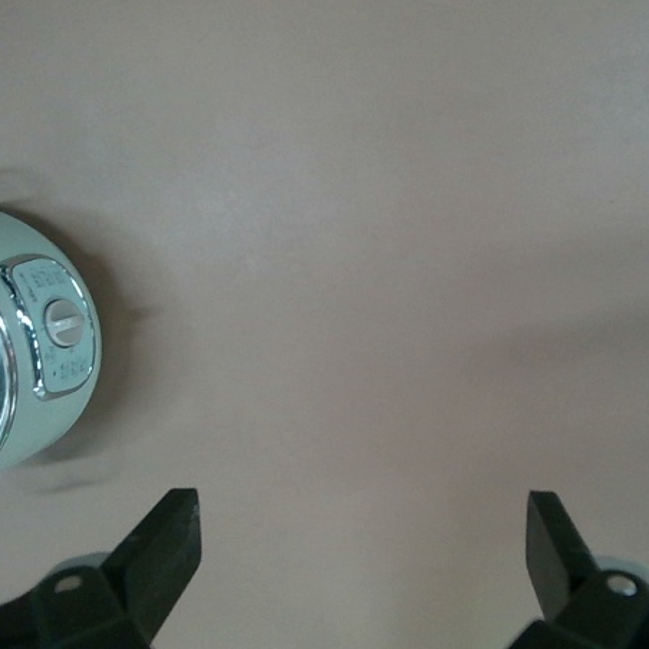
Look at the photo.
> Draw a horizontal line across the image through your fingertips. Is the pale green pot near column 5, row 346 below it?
no
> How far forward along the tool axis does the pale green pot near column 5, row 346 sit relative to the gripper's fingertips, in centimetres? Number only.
24.9
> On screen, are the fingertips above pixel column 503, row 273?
no
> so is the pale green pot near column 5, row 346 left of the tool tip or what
yes
